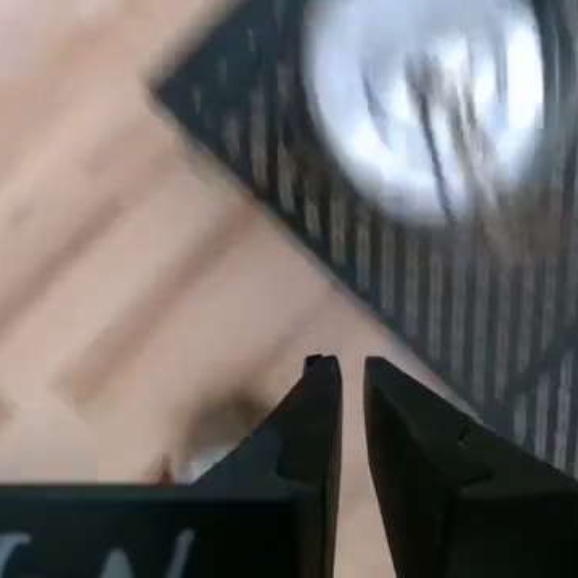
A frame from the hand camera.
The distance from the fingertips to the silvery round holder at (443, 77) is 91 millimetres.
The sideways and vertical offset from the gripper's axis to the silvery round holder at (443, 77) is 27 millimetres right and 63 millimetres up.
